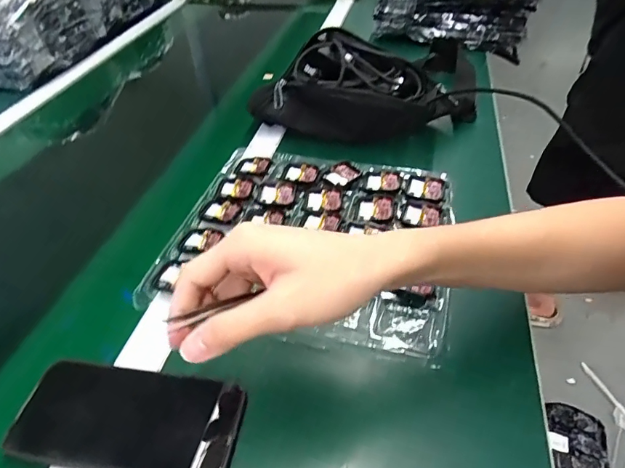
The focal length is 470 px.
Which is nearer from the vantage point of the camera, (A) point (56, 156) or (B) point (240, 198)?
(B) point (240, 198)

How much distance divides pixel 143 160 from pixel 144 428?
99.0cm

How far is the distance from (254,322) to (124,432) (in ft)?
0.43

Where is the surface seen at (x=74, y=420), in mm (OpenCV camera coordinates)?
(-165, 129, 327)

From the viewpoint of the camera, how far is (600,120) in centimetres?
85.7

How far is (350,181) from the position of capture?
55.1 cm

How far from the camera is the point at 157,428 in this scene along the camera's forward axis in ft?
1.07

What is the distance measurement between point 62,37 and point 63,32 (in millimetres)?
12

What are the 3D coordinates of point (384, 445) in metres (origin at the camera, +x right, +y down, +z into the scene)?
(0.068, 0.201, 0.449)

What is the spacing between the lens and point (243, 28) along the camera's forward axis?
4.427 feet

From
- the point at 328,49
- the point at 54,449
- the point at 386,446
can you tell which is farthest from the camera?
the point at 328,49

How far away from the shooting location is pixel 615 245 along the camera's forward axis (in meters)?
0.35

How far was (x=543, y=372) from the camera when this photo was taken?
1.16 meters

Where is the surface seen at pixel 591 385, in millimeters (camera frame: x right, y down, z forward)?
(670, 363, 1132)

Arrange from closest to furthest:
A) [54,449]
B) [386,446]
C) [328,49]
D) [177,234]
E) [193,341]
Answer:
[193,341] < [54,449] < [386,446] < [177,234] < [328,49]

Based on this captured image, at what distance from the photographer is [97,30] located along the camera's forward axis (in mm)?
1023

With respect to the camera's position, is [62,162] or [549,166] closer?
[549,166]

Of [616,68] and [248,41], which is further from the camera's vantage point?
[248,41]

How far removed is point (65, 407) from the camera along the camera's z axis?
333 millimetres

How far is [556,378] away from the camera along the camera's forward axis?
115.4 centimetres

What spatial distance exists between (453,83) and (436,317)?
535 millimetres

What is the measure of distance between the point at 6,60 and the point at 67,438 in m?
0.74

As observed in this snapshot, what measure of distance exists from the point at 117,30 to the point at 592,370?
1.40 metres
